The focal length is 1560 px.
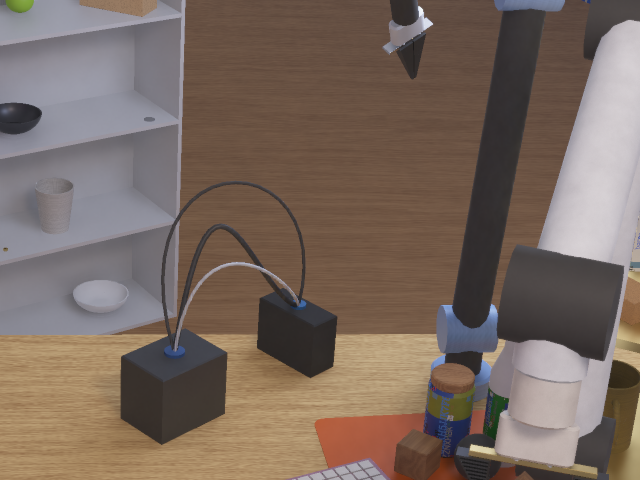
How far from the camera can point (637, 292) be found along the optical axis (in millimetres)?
2044

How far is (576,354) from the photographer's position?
1524 mm

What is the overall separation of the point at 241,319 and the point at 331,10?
242.7 cm

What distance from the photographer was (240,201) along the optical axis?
441.6cm

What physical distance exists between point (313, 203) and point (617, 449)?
7.512 ft

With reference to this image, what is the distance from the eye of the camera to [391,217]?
4.388 meters

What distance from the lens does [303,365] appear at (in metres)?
2.384

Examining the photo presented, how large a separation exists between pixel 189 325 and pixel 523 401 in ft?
7.520

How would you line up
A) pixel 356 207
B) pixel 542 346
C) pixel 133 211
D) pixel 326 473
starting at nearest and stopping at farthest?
pixel 542 346 < pixel 326 473 < pixel 133 211 < pixel 356 207

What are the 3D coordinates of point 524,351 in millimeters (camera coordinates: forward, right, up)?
(1537, 201, -110)

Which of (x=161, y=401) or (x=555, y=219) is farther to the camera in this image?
(x=161, y=401)

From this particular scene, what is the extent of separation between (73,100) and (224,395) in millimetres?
1541

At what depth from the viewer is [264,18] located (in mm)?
5848

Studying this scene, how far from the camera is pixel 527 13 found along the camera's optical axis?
2.006 metres

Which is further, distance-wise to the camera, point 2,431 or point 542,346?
point 2,431

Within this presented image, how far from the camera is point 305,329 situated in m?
2.357

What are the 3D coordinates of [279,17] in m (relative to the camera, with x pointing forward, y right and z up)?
(5.869, -0.152, 0.837)
